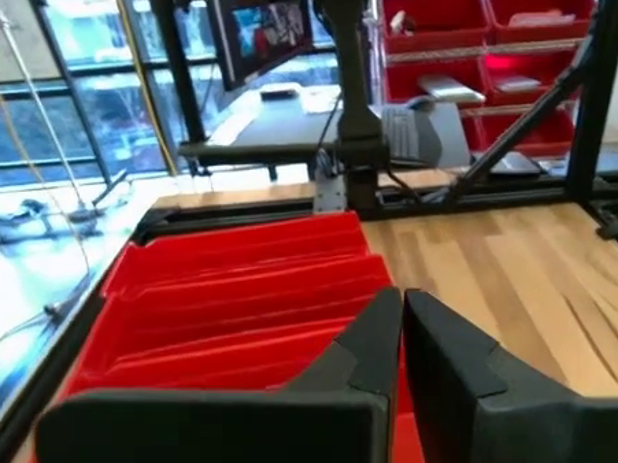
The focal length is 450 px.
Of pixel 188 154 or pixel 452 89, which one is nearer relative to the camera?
pixel 188 154

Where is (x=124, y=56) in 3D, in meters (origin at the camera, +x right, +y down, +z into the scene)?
(-1.287, -1.228, 3.277)

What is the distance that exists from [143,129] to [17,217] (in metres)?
1.057

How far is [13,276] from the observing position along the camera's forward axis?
9.109ft

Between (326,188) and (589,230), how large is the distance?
44.7cm

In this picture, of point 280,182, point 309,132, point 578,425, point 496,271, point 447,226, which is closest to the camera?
point 578,425

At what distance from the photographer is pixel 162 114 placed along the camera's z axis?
3412 mm

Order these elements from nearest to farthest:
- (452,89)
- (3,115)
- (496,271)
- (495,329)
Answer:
(495,329)
(496,271)
(452,89)
(3,115)

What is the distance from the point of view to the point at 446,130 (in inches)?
52.13

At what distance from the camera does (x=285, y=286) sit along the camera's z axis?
464mm

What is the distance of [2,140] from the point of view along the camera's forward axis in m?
3.451

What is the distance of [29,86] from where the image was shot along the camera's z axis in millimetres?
3216

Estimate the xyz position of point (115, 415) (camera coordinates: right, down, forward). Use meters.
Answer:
(-0.015, 0.015, 0.037)

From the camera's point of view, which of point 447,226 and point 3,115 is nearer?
point 447,226

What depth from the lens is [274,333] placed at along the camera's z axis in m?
0.383

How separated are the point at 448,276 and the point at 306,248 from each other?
0.201 m

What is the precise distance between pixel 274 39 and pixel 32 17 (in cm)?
256.3

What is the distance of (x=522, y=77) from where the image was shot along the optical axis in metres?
2.853

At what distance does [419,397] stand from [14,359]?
8.100 ft

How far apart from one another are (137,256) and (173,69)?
819 millimetres

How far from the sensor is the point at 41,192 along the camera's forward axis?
3.614m

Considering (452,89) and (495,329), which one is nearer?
(495,329)

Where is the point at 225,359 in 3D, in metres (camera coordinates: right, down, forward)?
(-0.068, 0.107, 0.377)
